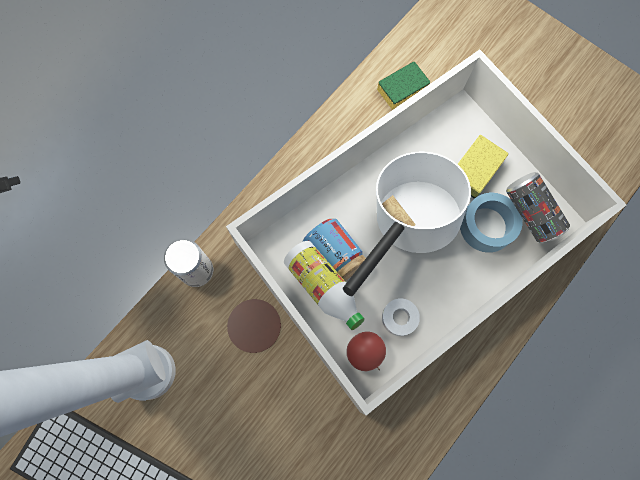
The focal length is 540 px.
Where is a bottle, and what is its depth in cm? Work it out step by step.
Pixel: (322, 283)
Endpoints: (293, 247), (358, 325)
Size in the image = sqrt((358 - 293)^2 + (325 - 247)^2) = 102 px
Actual size: about 17.9 cm
Depth = focal length * actual size / size in the image = 540 * 17.9 / 102 = 94.8 cm
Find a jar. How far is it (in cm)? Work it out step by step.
Pixel: (336, 247)
Endpoints: (325, 258), (348, 234)
Size in the image = sqrt((348 - 325)^2 + (258 - 234)^2) = 33 px
Actual size: about 6.2 cm
Depth = focal length * actual size / size in the image = 540 * 6.2 / 33 = 101.5 cm
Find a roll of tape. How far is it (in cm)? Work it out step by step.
Pixel: (408, 310)
Endpoints: (382, 317), (419, 317)
Size in the image = 419 - 382 = 37 px
Actual size: about 7.0 cm
Depth = focal length * actual size / size in the image = 540 * 7.0 / 37 = 102.2 cm
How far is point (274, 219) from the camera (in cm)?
106.5
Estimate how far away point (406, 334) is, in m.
1.009
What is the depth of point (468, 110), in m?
1.153
